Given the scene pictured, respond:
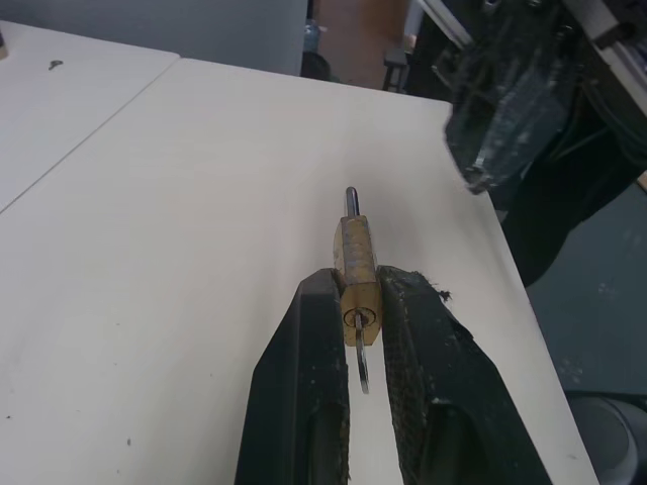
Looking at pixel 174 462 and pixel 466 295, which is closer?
pixel 174 462

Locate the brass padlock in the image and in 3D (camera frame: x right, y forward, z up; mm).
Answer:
(356, 274), at (8, 96, -7)

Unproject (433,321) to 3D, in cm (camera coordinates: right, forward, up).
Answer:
(1.9, 7.1, -1.4)

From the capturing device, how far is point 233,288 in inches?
10.12

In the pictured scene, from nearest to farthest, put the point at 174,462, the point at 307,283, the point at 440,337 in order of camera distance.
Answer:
1. the point at 440,337
2. the point at 307,283
3. the point at 174,462

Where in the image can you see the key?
(363, 360)

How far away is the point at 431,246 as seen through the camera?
1.032 ft

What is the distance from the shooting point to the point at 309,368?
0.063 m

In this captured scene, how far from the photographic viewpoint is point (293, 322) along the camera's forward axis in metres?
0.076

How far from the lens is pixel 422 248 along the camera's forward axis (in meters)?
0.312

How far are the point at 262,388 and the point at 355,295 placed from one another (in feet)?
0.120

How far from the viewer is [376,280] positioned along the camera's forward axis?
0.094 metres

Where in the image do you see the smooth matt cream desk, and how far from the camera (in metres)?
(173, 263), 0.266 metres

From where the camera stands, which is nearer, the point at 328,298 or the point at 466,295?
the point at 328,298

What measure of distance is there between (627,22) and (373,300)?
10.5 centimetres

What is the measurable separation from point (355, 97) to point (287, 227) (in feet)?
0.953

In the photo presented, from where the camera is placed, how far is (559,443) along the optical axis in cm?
21.3

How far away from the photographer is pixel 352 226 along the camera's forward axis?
0.113m

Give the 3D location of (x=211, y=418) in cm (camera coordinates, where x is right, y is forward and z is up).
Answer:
(-5.5, 19.4, -8.6)

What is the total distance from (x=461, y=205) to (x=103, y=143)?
13.16 inches
